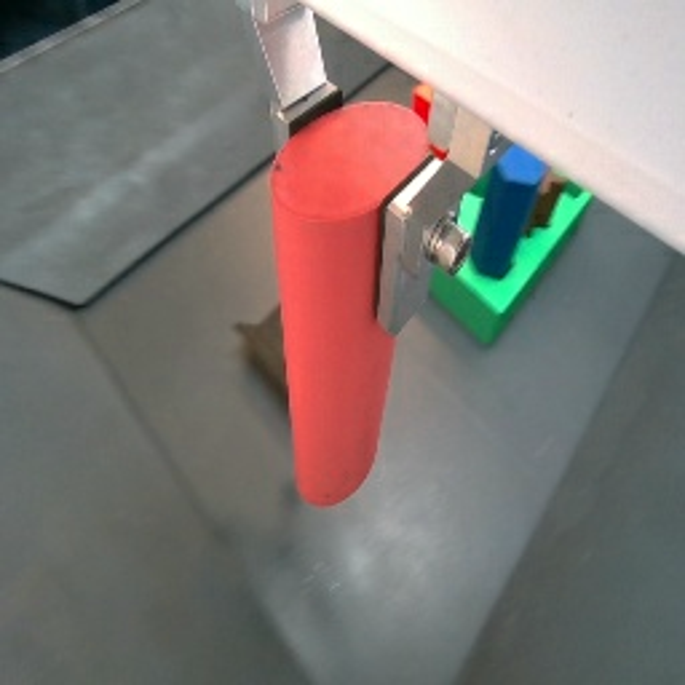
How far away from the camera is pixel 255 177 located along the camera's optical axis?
0.611 meters

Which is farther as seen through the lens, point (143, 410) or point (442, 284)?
point (442, 284)

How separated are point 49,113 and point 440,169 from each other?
1.824 ft

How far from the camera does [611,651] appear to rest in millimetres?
286

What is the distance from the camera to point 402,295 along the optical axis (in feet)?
0.412

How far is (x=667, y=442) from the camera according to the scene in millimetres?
367

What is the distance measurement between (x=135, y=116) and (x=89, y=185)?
3.54 inches

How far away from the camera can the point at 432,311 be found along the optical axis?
0.507m

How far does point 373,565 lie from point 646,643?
203 mm

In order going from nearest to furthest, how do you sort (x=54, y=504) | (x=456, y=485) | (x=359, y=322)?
(x=359, y=322), (x=54, y=504), (x=456, y=485)

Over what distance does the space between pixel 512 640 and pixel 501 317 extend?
9.46 inches

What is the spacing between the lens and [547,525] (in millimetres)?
383

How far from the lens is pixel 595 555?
33.7cm

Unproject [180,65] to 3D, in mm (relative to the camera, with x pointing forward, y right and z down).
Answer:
(561, -209, -282)

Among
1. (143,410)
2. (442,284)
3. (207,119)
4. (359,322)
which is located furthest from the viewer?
(207,119)

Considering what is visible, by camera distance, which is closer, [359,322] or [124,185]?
[359,322]

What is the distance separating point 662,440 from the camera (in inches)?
14.65

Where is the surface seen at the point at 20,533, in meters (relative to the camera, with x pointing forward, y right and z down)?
(0.293, -0.223, 0.102)

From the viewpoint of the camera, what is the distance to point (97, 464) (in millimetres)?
369

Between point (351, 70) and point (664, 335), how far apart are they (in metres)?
0.531

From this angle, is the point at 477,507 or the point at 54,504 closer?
the point at 54,504

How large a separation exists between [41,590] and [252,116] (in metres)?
0.506

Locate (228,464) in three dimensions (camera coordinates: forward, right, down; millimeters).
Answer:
(425, -108, 93)
